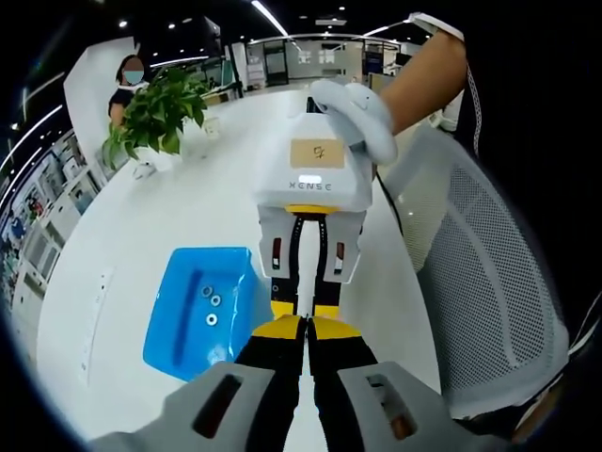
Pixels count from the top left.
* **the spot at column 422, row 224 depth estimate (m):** 0.313
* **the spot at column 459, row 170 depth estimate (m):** 0.232
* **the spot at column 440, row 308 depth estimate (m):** 0.227
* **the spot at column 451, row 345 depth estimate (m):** 0.172
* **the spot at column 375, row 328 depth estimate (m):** 0.202
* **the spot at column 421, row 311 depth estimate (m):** 0.207
